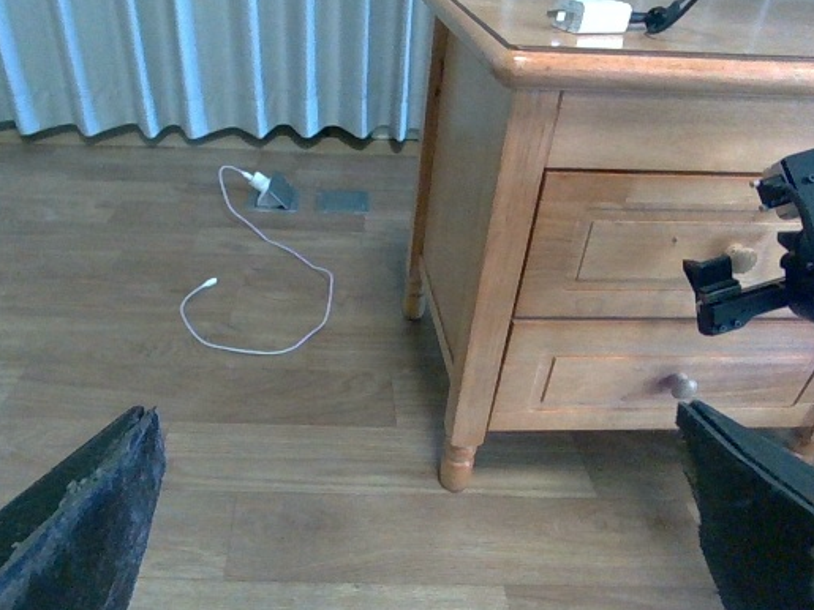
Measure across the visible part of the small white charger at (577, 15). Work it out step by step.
Real size ≈ 6.7 cm
Opposite edges: (547, 15), (631, 15)
Size in the image = 631 - 547 = 84 px
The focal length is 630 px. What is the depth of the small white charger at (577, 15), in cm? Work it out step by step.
Distance from the camera = focal length × real size / size in the image = 630 × 6.7 / 84 = 50.2 cm
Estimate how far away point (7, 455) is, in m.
0.796
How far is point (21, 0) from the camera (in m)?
1.525
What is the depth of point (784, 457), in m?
0.081
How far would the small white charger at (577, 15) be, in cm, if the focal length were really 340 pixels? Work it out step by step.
Distance from the camera = focal length × real size / size in the image = 340 × 6.7 / 84 = 27.1 cm
